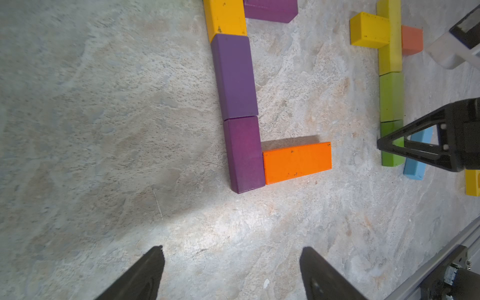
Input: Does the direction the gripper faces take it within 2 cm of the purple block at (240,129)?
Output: no
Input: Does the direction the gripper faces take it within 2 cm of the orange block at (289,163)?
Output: no
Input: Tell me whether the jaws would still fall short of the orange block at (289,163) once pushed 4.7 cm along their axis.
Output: yes
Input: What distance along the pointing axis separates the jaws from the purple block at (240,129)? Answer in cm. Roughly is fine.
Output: Around 7 cm forward.
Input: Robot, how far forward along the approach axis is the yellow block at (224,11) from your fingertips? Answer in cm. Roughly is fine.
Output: Around 10 cm to go.
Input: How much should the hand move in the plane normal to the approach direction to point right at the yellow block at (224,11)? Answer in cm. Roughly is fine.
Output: Go 1 cm left and 12 cm up.
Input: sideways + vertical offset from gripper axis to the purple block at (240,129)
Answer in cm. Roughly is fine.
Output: It's 1 cm right and 5 cm up.
